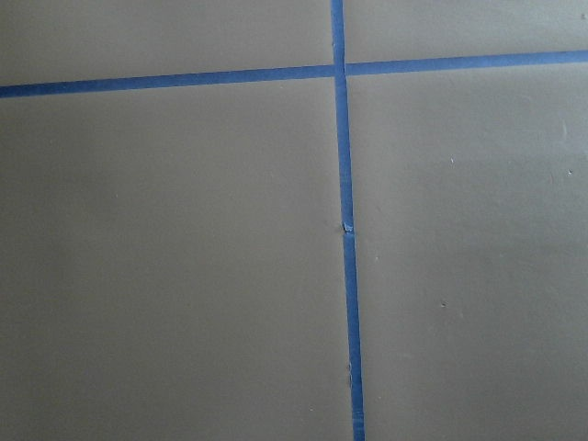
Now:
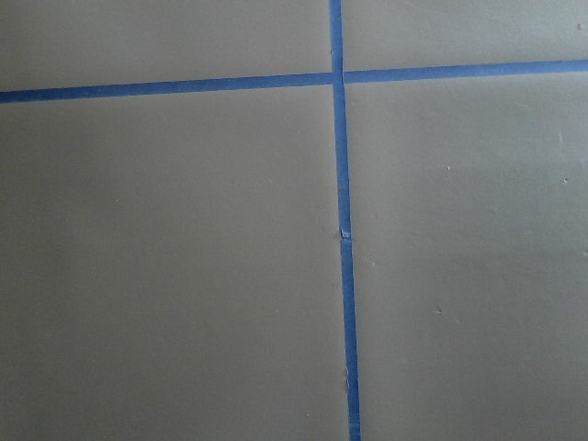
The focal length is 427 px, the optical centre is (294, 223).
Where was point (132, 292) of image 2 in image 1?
[134, 288]
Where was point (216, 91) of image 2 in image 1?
[216, 84]
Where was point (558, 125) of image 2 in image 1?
[562, 116]
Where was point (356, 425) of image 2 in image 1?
[360, 420]
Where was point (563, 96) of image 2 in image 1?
[567, 87]
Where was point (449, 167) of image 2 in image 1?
[453, 160]
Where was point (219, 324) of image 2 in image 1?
[221, 320]
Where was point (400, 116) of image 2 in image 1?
[402, 108]
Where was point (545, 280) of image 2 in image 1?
[549, 273]
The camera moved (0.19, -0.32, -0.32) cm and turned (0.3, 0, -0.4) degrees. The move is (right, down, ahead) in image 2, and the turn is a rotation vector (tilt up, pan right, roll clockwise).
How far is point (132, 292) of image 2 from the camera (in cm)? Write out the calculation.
Match in image 1: (134, 288)
Lens distortion: small
Corrected for the turn = (134, 288) rotated by (-0.3, 0, 0.4) degrees = (133, 289)
Parallax in y = 289 - 292 = -3 px, too small to triangulate
Estimated depth ≈ 37.2 cm
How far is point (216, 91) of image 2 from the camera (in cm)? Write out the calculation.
Match in image 1: (216, 84)
Lens distortion: small
Corrected for the turn = (216, 84) rotated by (-0.3, 0, 0.4) degrees = (217, 86)
Parallax in y = 86 - 91 = -5 px, too small to triangulate
Estimated depth ≈ 36.5 cm
